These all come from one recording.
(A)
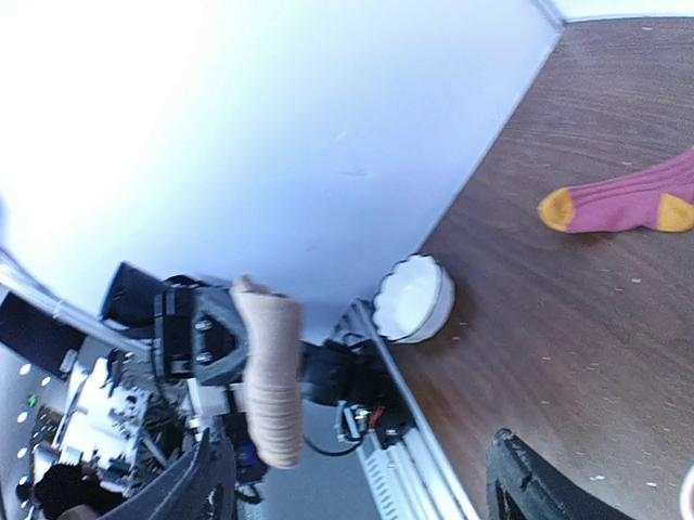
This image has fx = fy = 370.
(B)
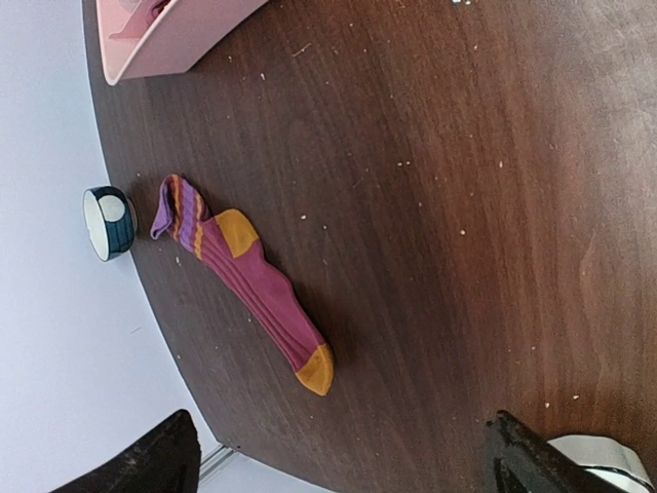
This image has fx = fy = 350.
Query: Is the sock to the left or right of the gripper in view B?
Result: Left.
